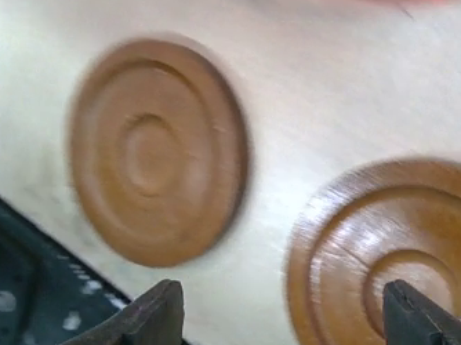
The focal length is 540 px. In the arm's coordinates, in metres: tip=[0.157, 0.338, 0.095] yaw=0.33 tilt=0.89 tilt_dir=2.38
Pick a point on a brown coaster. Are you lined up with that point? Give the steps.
Brown coaster: pixel (432, 224)
Spot straight below the gripper: (379, 252)
Offset right in the image ~ 0.022 m
Offset up in the image ~ 0.012 m
Image right, in the arm's axes = (cos(yaw), sin(yaw)) = (cos(0.33), sin(0.33)) = (0.946, 0.324)
Image up, in the arm's axes = (-sin(yaw), cos(yaw)) = (-0.324, 0.946)
Move = offset right * image right + offset up * image up = 0.022 * (0.946, 0.324) + 0.012 * (-0.324, 0.946) = (0.017, 0.018) m
New position = tip + move = (0.157, 0.338) + (0.017, 0.018) = (0.174, 0.356) m
Length of the move = sqrt(0.017**2 + 0.018**2) = 0.025 m
Lined up (within 0.02 m)? 0.025 >= 0.02, so no
